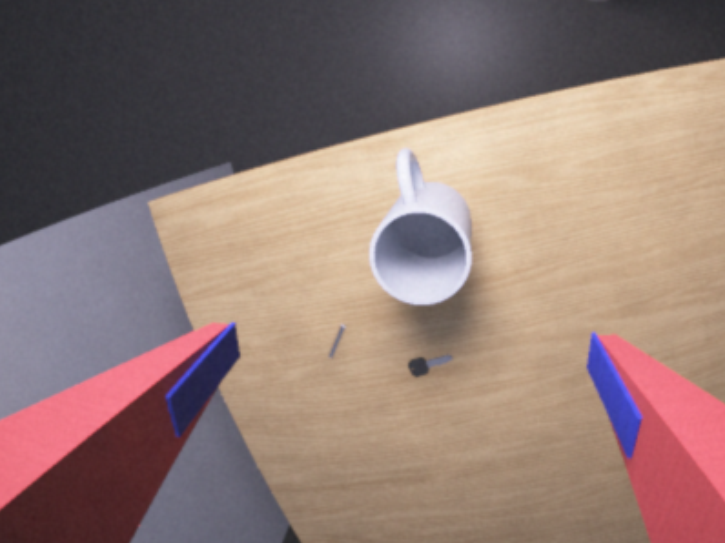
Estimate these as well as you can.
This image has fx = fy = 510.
> I'm trying to tell which is farther from the camera, the key @ column 425, row 365 or the spot at pixel column 336, row 117.
spot at pixel column 336, row 117
> I'm trying to tell which is farther from the camera, the mug @ column 423, row 239 or the spot at pixel column 245, row 412.
spot at pixel column 245, row 412
> I'm trying to tell which is farther from the camera, the spot at pixel column 30, row 195 or the spot at pixel column 68, row 317.
spot at pixel column 30, row 195
